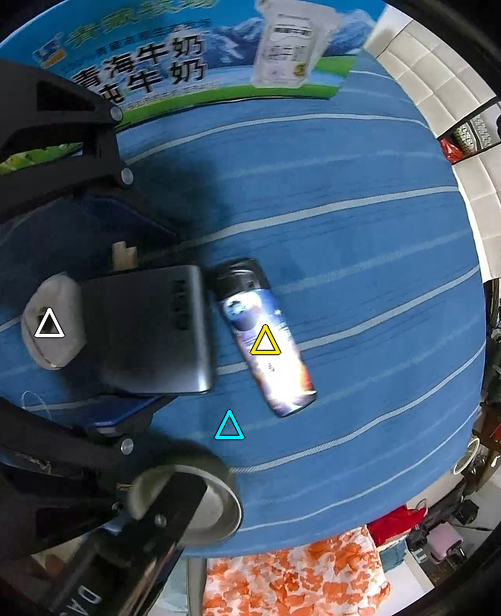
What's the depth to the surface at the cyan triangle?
Somewhere near 12.0 cm.
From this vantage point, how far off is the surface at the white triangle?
Around 9.7 cm.
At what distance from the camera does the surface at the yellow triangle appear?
About 10.9 cm.
